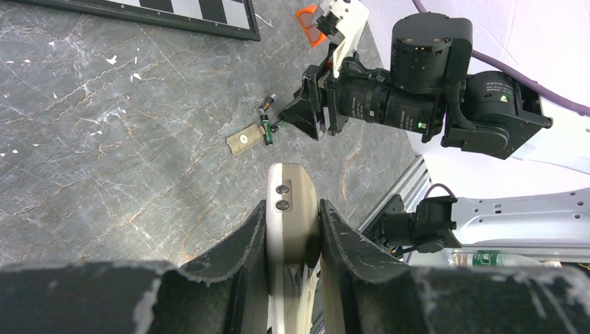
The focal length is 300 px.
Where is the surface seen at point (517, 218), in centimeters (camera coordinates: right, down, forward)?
(31.2, 7.3, 42.6)

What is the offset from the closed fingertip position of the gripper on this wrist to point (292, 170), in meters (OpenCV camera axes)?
(-0.001, -0.018, -0.023)

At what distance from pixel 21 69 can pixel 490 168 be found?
850 mm

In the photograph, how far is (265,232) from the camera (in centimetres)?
10.6

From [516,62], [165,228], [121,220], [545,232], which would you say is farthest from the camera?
[516,62]

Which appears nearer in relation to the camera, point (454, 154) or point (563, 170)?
point (563, 170)

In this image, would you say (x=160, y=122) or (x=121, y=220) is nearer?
(x=121, y=220)

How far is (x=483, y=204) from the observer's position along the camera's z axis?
0.465 metres

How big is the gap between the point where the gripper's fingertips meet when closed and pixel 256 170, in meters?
0.258

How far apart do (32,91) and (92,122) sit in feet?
0.154

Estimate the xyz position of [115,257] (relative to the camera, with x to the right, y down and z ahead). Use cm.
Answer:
(-16.7, 8.1, 27.0)

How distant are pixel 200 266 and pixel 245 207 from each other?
1.026 ft

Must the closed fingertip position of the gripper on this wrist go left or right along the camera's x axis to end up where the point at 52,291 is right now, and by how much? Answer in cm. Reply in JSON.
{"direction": "left", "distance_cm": 2.4}

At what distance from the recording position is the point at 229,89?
0.392 meters

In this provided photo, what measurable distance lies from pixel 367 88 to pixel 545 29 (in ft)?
1.613

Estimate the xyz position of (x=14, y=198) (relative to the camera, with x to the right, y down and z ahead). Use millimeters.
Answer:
(-219, 24, 229)

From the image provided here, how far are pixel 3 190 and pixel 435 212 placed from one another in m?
0.534

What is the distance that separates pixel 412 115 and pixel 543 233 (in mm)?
276

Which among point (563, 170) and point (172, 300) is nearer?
point (172, 300)

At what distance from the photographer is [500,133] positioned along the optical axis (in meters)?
0.282

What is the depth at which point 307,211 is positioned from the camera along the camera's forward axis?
0.114 m

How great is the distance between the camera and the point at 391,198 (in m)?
0.648

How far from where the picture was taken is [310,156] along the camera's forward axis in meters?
0.486

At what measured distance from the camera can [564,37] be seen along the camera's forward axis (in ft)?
1.835

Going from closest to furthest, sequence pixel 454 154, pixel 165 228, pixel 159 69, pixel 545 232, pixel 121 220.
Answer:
pixel 121 220, pixel 165 228, pixel 159 69, pixel 545 232, pixel 454 154

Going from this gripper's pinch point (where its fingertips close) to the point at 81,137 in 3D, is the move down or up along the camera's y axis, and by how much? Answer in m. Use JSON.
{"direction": "up", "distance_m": 0.046}

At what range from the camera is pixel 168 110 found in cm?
32.8
